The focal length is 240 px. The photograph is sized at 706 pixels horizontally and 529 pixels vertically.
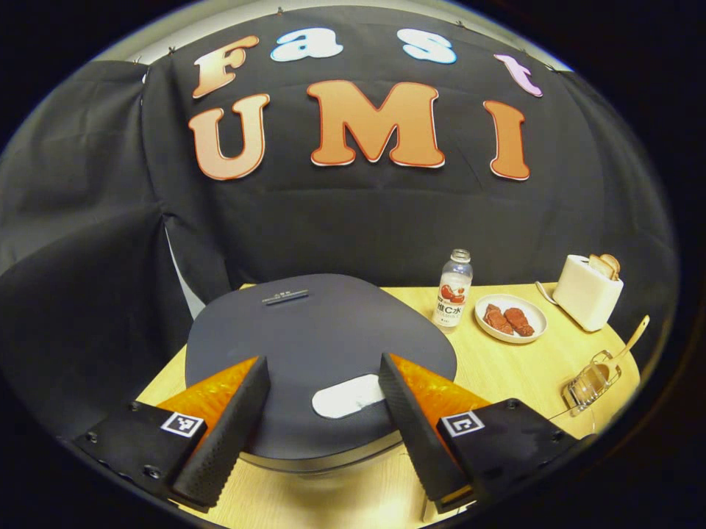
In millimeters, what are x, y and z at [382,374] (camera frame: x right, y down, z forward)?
(21, 78, 133)

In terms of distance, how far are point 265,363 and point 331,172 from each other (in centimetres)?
55.3

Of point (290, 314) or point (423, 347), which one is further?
point (290, 314)

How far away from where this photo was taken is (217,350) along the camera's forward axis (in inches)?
5.87

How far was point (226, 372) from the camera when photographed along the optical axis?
0.355 feet

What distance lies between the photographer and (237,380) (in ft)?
0.338

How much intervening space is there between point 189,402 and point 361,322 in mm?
150

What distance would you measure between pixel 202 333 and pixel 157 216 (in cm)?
80.6

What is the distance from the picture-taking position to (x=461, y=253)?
393mm

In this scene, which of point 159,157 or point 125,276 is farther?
point 159,157

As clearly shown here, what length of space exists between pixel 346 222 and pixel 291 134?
1.043 feet

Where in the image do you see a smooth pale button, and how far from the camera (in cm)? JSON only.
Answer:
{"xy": [349, 395], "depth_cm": 12.4}

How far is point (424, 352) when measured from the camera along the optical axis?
0.161m

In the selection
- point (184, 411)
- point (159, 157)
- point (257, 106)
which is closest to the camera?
point (184, 411)

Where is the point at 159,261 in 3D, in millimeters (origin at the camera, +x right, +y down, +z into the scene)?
(-721, -14, 667)

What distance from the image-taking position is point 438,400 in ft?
0.297

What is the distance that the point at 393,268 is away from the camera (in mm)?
668

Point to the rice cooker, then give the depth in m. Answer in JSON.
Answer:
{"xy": [321, 345], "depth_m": 0.167}

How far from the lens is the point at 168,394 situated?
0.824 ft
